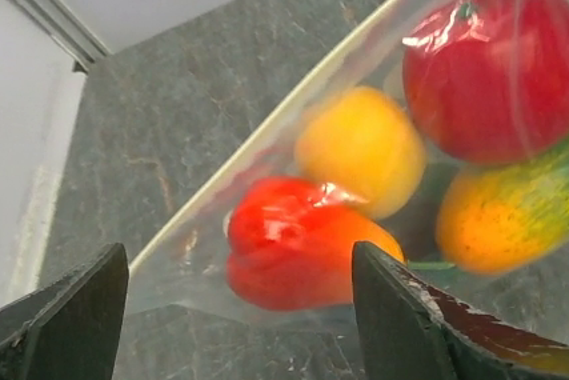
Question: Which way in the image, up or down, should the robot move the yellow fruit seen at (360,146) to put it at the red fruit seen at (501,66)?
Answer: up

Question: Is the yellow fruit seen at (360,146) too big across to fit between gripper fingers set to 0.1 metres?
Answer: nope

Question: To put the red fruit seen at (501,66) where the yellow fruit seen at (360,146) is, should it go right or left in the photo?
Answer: left

